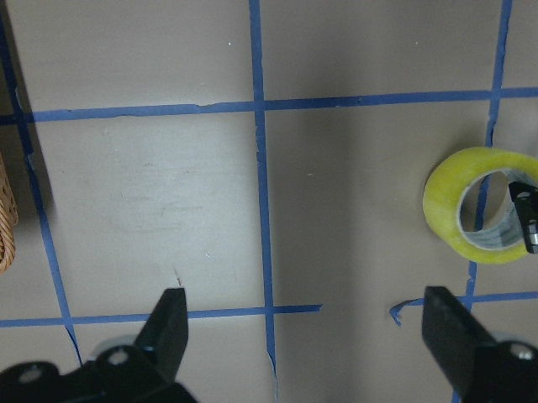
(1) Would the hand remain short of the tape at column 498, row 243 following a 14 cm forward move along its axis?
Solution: yes
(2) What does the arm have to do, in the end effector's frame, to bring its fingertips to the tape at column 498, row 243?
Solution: You'd move 21.0 cm to the right, 5.5 cm down and 23.9 cm forward.
